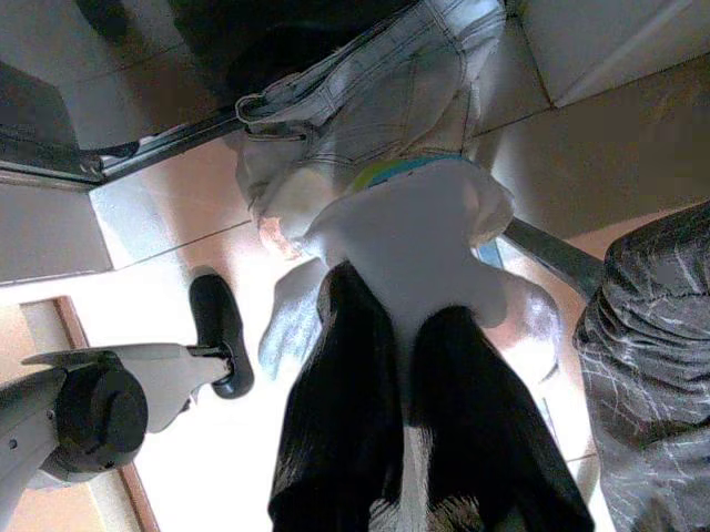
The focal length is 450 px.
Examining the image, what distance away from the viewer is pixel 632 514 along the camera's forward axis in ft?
0.881

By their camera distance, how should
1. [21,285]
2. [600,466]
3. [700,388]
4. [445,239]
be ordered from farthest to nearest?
[21,285] → [600,466] → [700,388] → [445,239]

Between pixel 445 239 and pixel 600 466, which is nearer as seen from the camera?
pixel 445 239

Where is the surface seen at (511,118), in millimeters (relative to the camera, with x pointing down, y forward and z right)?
(-191, 599, 210)

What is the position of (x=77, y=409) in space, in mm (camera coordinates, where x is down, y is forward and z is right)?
(106, 317, -198)

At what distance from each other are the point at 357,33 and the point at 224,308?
41.6 cm

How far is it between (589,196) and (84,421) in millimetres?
611

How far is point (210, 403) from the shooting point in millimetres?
690

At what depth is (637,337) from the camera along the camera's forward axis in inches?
8.57

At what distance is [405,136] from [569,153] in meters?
0.237

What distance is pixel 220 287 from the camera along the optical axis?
0.660 m

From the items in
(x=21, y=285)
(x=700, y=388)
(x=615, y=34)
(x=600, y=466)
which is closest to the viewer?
(x=700, y=388)

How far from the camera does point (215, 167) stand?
65.4cm

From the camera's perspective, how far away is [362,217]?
3.89 inches

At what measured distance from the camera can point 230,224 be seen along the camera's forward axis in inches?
25.90

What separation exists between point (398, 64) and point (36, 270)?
51.6cm

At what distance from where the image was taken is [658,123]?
0.578 m

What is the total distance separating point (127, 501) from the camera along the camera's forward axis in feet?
2.309

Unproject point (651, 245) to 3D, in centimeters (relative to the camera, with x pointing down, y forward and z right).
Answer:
(-0.7, 19.3, 12.8)

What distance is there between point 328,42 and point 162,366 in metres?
0.434

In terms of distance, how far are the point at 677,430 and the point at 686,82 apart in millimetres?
535

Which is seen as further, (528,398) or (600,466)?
(600,466)

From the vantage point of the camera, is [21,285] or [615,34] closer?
[615,34]
